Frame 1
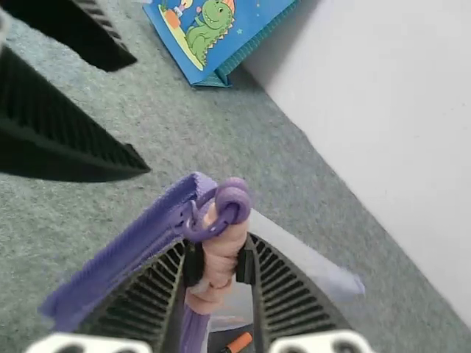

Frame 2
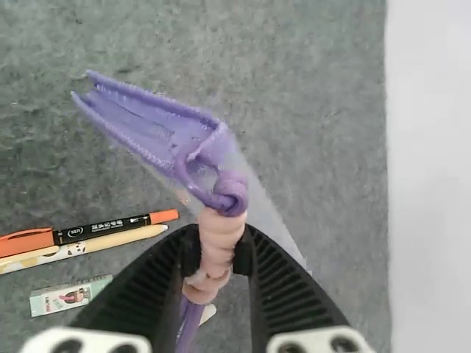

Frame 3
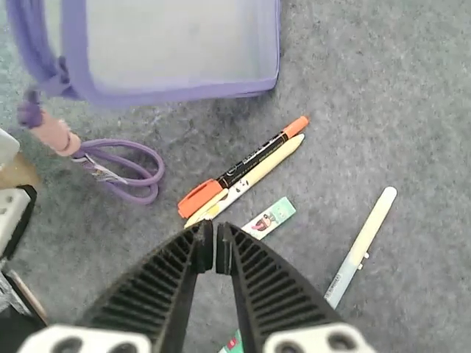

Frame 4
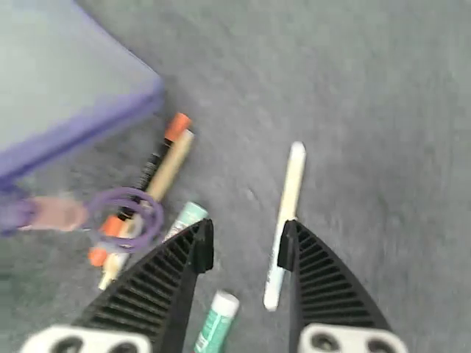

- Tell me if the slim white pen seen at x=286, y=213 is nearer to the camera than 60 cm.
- yes
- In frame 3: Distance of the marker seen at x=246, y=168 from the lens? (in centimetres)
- ~28.5 cm
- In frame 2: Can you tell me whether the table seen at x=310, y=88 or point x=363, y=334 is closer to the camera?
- the table seen at x=310, y=88
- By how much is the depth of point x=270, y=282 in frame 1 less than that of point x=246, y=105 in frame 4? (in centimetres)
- 20.1 cm
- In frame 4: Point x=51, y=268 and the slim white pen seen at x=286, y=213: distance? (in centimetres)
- ~19.6 cm
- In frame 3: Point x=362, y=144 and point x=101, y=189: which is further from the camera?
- point x=362, y=144
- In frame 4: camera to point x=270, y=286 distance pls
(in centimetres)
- ~28.4 cm
